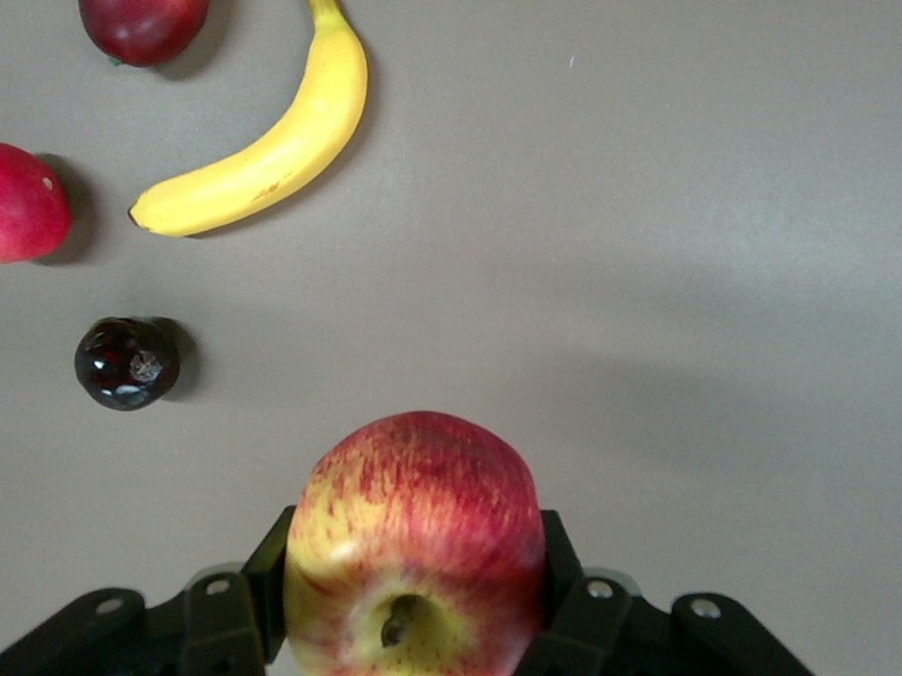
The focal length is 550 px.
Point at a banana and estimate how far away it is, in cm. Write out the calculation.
Location: (214, 196)
Edge pixels: (188, 234), (357, 36)
Apparent span = sqrt((357 - 188)^2 + (234 - 36)^2) = 260 px
Physical span ≈ 16.2 cm
Distance = focal length * physical span / apparent span = 550 * 16.2 / 260 = 34.3 cm
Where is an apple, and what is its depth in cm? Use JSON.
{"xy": [415, 555], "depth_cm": 11.6}
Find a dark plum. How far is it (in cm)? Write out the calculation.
Location: (127, 358)
Edge pixels: (92, 327), (162, 397)
Apparent span = sqrt((162 - 92)^2 + (397 - 327)^2) = 99 px
Physical span ≈ 6.1 cm
Distance = focal length * physical span / apparent span = 550 * 6.1 / 99 = 33.9 cm
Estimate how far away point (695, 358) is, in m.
0.38
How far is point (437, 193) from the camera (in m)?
0.36
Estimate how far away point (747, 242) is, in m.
0.36
